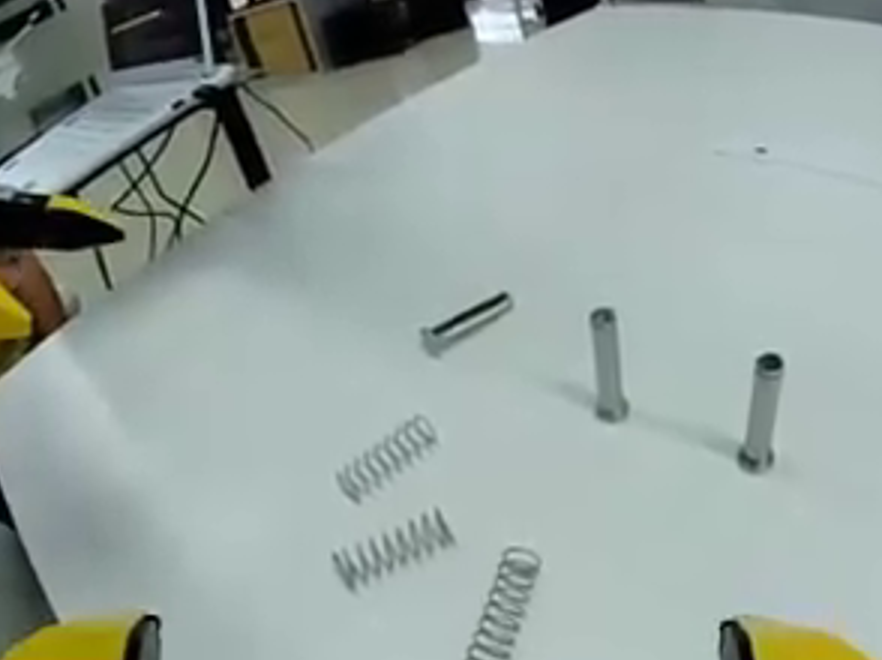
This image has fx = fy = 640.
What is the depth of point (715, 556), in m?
0.22
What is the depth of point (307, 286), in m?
0.47
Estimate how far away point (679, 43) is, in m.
0.77
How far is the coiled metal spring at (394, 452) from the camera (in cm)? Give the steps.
Physical size ≈ 5.5 cm
Edge pixels: (343, 491), (430, 427)
Size in the image = √((430 - 343)² + (491 - 427)²) = 108 px
Distance from the camera = focal length · physical size / size in the image = 640 · 5.5 / 108 = 32.6 cm
